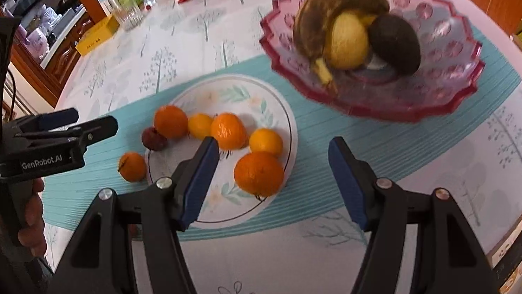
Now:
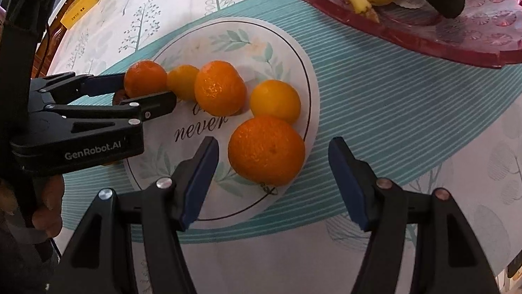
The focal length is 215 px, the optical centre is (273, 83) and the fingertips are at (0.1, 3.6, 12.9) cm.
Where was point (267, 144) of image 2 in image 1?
[259, 167]
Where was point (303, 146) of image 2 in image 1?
[284, 172]
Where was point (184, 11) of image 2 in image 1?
[197, 64]
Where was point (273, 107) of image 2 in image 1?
[264, 145]
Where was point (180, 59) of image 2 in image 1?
[195, 106]
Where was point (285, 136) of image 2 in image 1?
[271, 164]
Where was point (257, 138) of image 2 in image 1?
[253, 165]
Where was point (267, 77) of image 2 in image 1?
[262, 125]
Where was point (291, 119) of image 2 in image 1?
[276, 154]
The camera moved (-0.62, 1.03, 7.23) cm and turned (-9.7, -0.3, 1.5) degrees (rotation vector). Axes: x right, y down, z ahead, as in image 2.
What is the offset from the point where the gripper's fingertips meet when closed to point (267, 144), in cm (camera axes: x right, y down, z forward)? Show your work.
Match in image 1: (259, 167)
Lens distortion: too large to triangulate
Depth by eye ≈ 10.9 cm
Right of the camera = (x - centre x) · depth / focal length = (267 - 273) · 10.9 / 215 = -0.3 cm
Down from the camera = (y - centre y) · depth / focal length = (144 - 83) · 10.9 / 215 = 3.1 cm
From the fingertips = (right, down, depth) - fingertips = (-0.3, 3.1, 10.9) - (0.1, 3.6, 12.9) = (-0.4, -0.5, -2.0) cm
Would the fingertips close on that exact spot? yes
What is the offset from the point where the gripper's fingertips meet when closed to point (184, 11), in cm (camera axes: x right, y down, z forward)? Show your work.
Match in image 1: (197, 64)
Lens distortion: too large to triangulate
Depth by eye ≈ 25.7 cm
Right of the camera ≈ -11.8 cm
Down from the camera ≈ -9.6 cm
From the fingertips = (right, down, depth) - fingertips = (-11.8, -9.6, 25.7) - (0.1, 3.6, 12.9) = (-11.9, -13.2, 12.8) cm
Would the fingertips close on that exact spot? no
